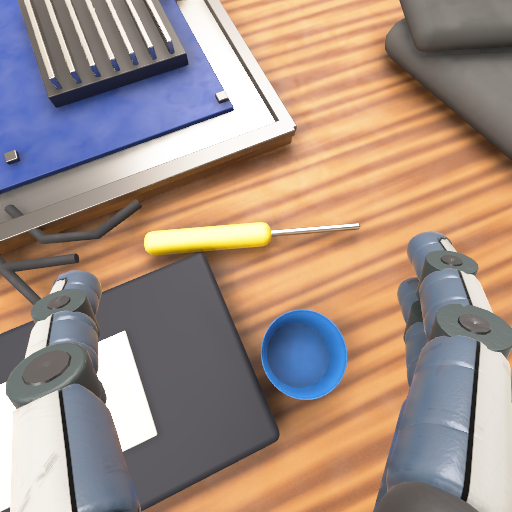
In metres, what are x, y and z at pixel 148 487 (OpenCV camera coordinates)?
(-0.101, 0.218, 0.295)

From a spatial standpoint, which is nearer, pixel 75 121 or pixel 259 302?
pixel 259 302

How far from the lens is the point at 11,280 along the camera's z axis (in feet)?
1.18

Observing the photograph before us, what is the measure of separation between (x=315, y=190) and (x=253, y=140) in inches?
4.27

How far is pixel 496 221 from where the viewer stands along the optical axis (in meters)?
0.42

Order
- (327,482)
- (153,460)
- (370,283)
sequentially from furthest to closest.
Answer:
1. (370,283)
2. (327,482)
3. (153,460)

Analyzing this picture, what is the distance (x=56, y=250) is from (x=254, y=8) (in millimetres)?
523

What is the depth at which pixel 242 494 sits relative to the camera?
0.32m

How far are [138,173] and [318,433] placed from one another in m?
0.38

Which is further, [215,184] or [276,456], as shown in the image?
[215,184]

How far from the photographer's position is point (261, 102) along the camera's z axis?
0.46 m

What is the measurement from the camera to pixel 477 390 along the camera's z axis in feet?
0.18

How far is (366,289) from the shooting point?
39.2cm

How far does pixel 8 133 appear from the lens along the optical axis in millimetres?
429

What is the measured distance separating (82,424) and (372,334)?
0.36 metres

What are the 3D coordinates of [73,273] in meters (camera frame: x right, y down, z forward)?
(-0.065, 0.006, 0.112)

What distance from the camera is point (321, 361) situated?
36.2 cm

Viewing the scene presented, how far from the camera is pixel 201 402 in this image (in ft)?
1.05

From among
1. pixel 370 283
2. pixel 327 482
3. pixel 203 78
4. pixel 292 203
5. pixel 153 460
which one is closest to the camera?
pixel 153 460

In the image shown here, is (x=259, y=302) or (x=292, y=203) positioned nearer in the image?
(x=259, y=302)

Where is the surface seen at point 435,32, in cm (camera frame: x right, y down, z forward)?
(23.9, -29.8, 41.9)

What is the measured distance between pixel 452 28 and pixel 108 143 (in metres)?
0.48

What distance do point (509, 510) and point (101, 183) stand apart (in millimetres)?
460
